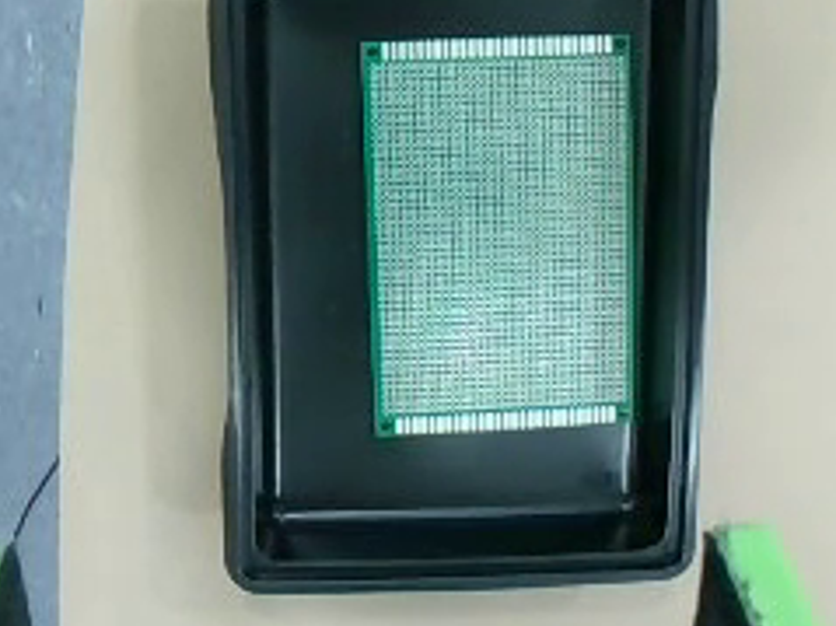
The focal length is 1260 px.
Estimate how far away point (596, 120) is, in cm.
36.6
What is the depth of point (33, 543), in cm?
126.6
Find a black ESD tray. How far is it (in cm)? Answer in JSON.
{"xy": [337, 505], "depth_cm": 38.2}
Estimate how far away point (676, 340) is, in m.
0.351
